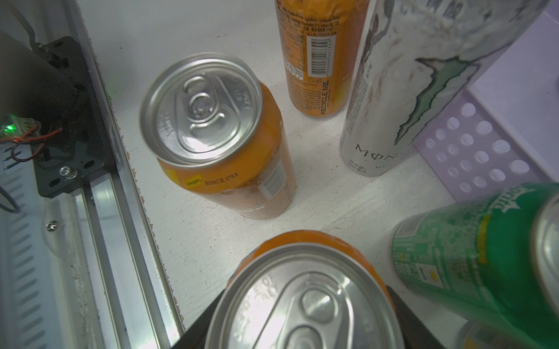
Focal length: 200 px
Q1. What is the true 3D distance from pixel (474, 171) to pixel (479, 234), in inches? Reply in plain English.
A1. A string stretched from pixel (474, 171) to pixel (479, 234) would measure 3.0 inches.

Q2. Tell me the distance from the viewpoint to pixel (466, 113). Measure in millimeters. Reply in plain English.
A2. The depth of pixel (466, 113) is 125 millimeters.

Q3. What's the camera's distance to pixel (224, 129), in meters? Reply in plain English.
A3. From the viewpoint of this photo, pixel (224, 129) is 0.082 meters away.

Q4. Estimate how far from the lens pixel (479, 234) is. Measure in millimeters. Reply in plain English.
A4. Seen from the camera, pixel (479, 234) lies at a depth of 84 millimeters.

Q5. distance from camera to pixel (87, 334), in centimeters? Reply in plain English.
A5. Measured from the camera, pixel (87, 334) is 16.4 centimeters away.

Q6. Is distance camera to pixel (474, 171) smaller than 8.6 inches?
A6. yes

